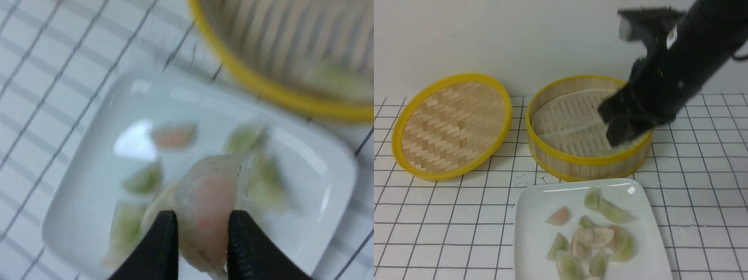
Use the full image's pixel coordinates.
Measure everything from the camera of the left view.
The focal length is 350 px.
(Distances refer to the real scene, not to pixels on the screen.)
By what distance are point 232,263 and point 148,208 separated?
22.7 cm

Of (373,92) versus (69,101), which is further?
(69,101)

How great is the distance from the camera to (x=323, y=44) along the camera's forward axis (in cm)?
29.8

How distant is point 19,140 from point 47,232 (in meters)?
0.11

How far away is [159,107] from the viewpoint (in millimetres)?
340

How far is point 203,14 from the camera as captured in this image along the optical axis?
283 millimetres

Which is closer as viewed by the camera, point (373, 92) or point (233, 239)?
point (233, 239)

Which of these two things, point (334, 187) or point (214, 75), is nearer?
point (334, 187)

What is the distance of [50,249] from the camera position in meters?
0.34

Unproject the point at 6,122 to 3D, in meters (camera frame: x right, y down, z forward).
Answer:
(-0.202, -0.019, 0.401)

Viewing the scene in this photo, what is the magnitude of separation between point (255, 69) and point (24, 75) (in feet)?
0.85

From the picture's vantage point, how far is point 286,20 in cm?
31.0

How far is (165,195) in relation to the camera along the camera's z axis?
323mm

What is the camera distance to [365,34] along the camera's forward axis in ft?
0.95

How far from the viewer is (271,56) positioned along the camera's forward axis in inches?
12.30

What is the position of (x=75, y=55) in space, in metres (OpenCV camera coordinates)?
(-0.119, -0.091, 0.383)

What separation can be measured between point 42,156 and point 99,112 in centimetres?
8.9
